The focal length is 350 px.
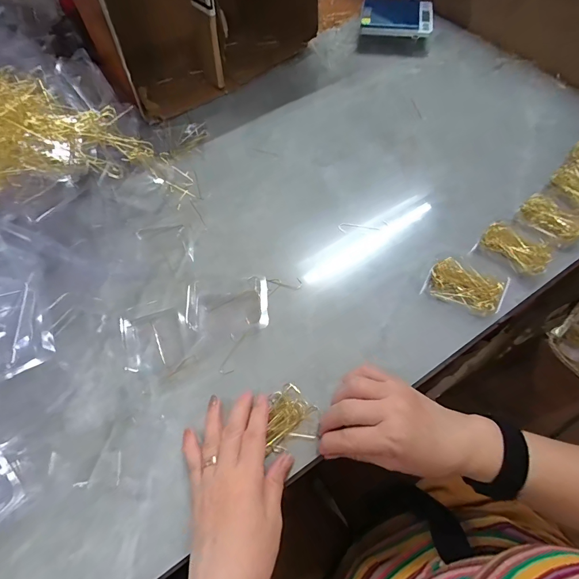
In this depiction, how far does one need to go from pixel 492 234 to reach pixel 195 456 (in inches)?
16.04

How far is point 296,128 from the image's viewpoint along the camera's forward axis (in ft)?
1.880

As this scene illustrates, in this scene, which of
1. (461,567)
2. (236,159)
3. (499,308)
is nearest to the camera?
(461,567)

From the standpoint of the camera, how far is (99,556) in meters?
0.296

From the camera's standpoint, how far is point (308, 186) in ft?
1.620

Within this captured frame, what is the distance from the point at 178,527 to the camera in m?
0.303

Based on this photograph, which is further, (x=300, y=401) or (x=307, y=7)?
(x=307, y=7)

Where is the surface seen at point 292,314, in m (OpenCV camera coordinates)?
(0.004, 0.029, 0.401)

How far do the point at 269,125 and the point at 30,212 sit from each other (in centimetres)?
37.2

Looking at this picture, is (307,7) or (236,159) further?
(307,7)

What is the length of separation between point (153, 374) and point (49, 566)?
0.568ft

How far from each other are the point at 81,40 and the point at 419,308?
0.773m

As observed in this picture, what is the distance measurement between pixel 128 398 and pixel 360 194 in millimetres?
377

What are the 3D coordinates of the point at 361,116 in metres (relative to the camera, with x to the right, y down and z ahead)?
(0.121, -0.291, 0.587)

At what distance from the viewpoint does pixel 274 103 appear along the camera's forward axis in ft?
2.047

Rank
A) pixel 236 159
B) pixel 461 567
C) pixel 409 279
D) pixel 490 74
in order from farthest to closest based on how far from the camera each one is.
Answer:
pixel 490 74, pixel 236 159, pixel 409 279, pixel 461 567

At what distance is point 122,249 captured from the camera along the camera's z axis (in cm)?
45.1

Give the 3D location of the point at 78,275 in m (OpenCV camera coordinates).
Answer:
(-0.262, -0.018, 0.434)

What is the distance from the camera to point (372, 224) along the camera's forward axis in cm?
45.5

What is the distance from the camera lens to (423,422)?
0.291 m

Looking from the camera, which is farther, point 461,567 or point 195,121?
point 195,121

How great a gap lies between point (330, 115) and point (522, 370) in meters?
0.513

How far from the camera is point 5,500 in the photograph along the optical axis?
31.2 centimetres
